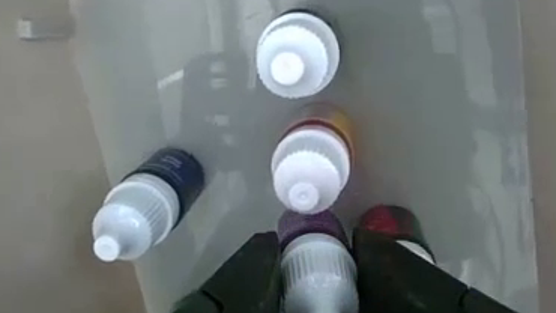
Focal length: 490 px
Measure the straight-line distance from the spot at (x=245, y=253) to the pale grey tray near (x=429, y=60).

approximately 7.3 centimeters

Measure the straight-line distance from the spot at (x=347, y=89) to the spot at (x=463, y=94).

approximately 3.0 centimeters

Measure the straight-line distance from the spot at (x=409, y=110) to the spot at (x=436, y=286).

approximately 6.7 centimeters

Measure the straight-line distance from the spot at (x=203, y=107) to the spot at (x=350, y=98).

approximately 4.2 centimeters

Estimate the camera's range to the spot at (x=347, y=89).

approximately 13.4 centimeters

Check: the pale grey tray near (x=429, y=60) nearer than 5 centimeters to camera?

no

